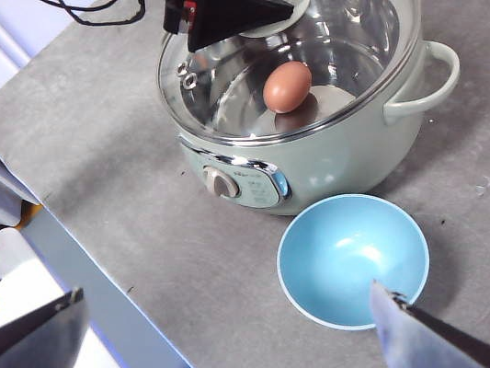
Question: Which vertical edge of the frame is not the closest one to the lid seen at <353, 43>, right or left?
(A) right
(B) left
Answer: (B) left

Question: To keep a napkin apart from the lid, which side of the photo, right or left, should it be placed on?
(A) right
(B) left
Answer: (B) left

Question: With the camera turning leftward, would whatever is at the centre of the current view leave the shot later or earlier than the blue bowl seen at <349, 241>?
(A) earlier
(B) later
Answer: (B) later

